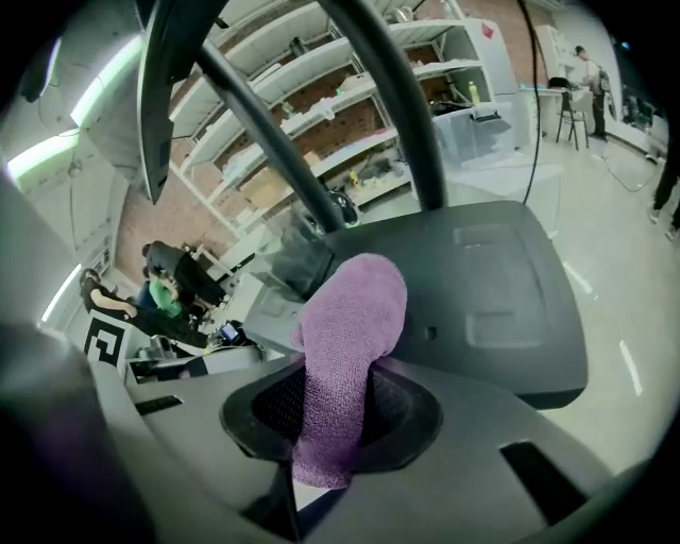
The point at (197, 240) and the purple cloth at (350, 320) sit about 326.5cm from each other.
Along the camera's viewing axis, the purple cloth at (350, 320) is 8.7cm out.
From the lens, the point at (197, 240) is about 222.2cm away.
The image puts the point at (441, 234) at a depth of 18.1cm.
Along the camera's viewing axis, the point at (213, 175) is 158.9cm out.
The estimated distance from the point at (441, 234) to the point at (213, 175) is 255.3cm.
